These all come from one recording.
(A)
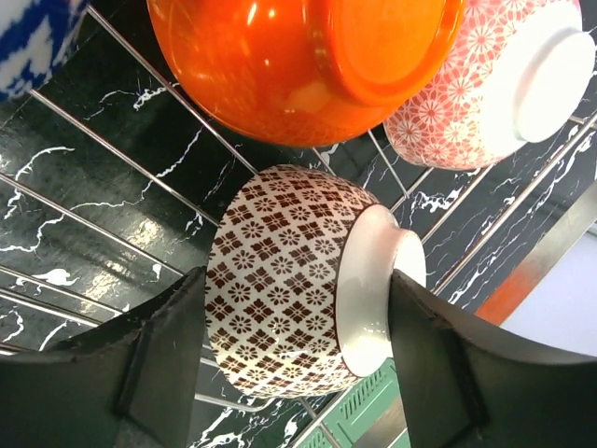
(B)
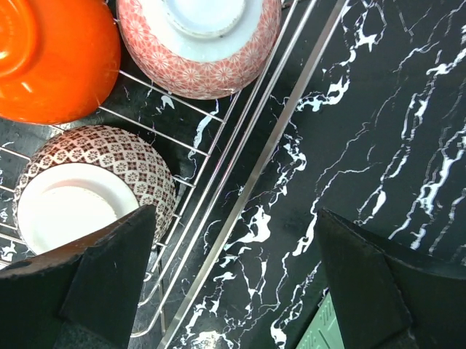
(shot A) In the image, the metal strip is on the left.
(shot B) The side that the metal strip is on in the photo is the right.
